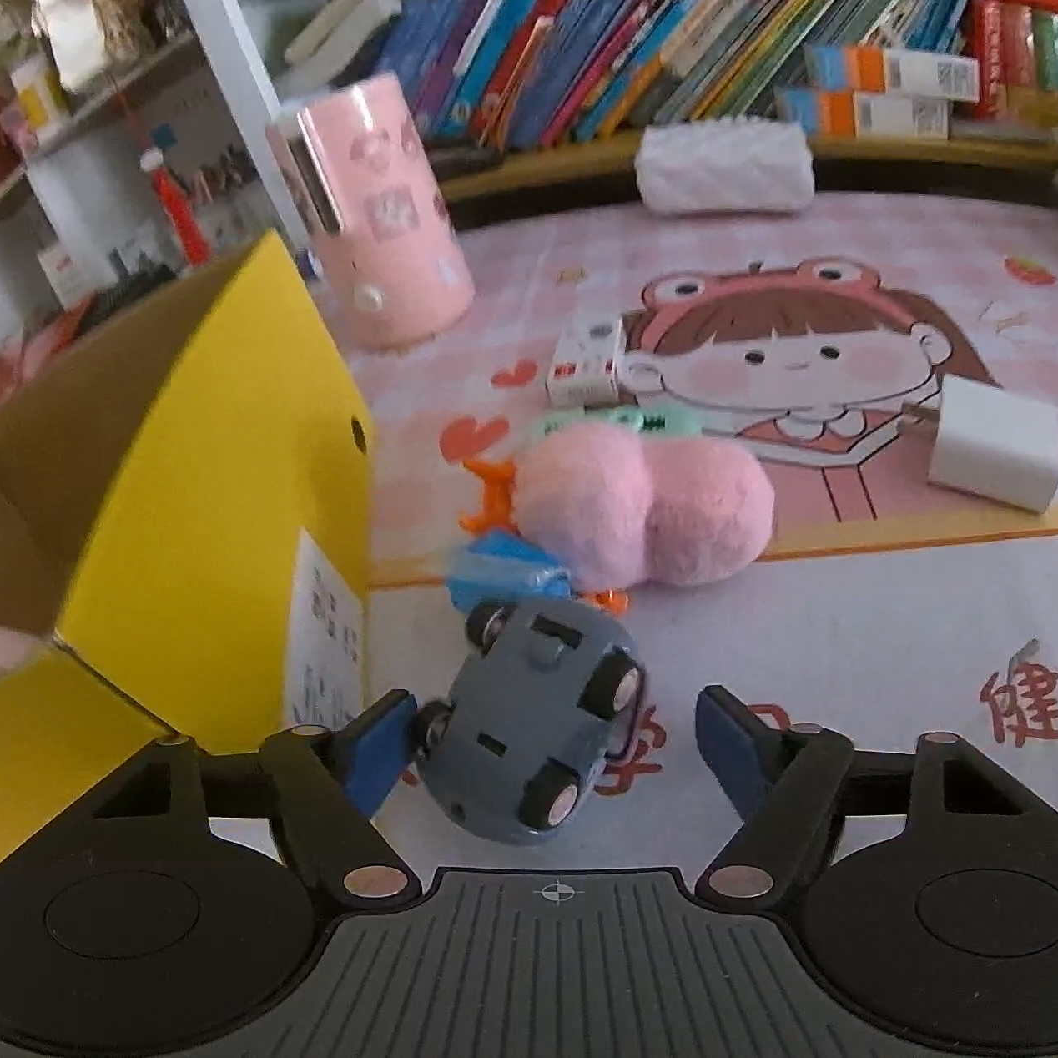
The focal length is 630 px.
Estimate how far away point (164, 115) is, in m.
0.62
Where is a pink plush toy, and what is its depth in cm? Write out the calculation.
Location: (625, 506)
Edges: (513, 510), (773, 495)
Span in pixels = sqrt((773 - 513)^2 + (510 - 495)^2) = 260 px
Actual span: about 7.5 cm
Depth = focal length * actual span / span in pixels = 630 * 7.5 / 260 = 18.2 cm
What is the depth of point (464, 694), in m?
0.14
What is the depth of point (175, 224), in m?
0.48
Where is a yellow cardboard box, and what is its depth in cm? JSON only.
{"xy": [162, 510], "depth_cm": 11.8}
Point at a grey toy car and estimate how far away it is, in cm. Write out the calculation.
Location: (532, 717)
Edges: (471, 832), (588, 606)
Span in pixels = sqrt((588 - 471)^2 + (832 - 606)^2) = 254 px
Actual span: about 6.0 cm
Depth = focal length * actual span / span in pixels = 630 * 6.0 / 254 = 14.9 cm
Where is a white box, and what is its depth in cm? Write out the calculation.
Location: (583, 374)
Edges: (552, 362), (620, 362)
Span in pixels = 620 - 552 = 68 px
Actual span: about 3.1 cm
Depth = focal length * actual span / span in pixels = 630 * 3.1 / 68 = 28.7 cm
